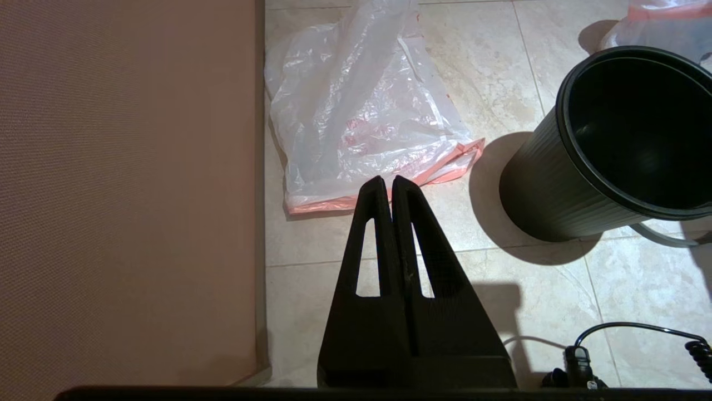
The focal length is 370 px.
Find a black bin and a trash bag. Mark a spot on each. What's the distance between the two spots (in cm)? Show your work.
Black bin: pixel (631, 91), depth ≈ 56.6 cm
Trash bag: pixel (367, 120), depth ≈ 72.6 cm
Difference in the image plane ≈ 41.0 cm
Depth difference = 72.6 − 56.6 = 16.0 cm
Total distance = √(difference in the image plane² + depth difference²) = √(41.0² + 16.0²) = 44.0 cm
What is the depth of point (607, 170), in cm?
68.1
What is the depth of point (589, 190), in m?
0.47
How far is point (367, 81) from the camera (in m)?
0.73
